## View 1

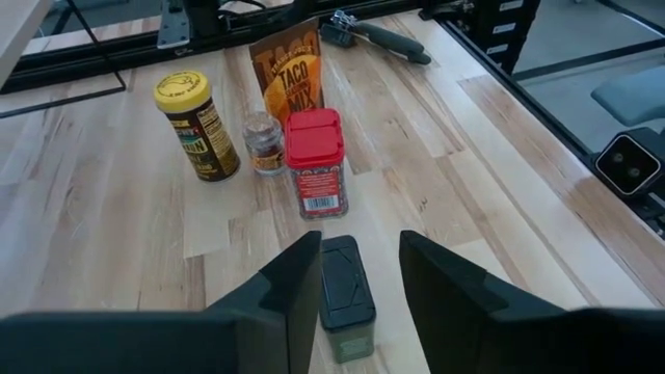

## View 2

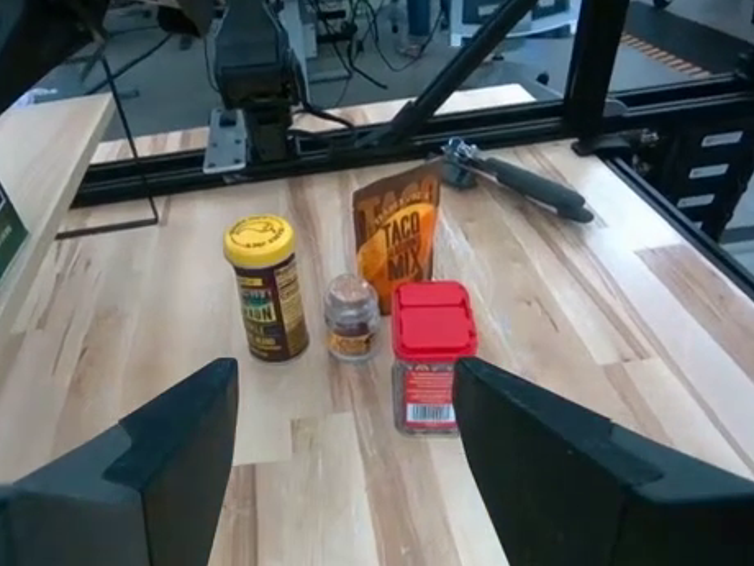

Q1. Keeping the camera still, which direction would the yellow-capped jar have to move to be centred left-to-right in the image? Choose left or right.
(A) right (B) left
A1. (A) right

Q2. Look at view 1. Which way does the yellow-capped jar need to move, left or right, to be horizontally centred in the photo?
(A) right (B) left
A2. (A) right

